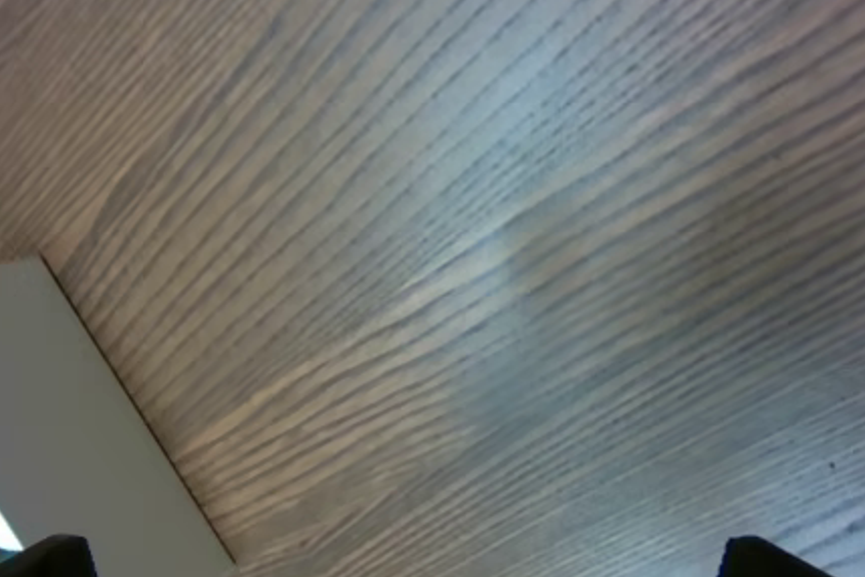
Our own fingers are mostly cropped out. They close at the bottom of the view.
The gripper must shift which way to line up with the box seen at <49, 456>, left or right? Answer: My answer: left.
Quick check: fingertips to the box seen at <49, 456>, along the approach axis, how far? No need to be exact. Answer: 16 cm in the pointing direction.
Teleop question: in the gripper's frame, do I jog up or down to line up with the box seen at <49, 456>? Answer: It's down in the gripper's frame.
